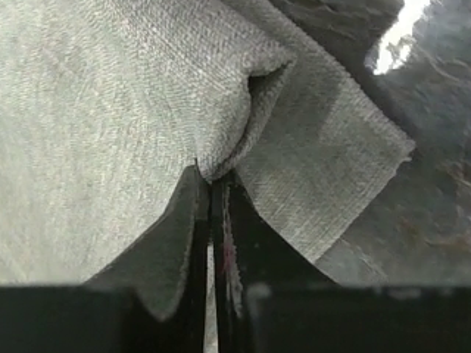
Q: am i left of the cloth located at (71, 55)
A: no
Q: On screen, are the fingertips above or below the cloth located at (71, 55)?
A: In the picture, the fingertips are below the cloth located at (71, 55).
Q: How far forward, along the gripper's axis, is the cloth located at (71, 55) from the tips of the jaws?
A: Close to 47 millimeters.
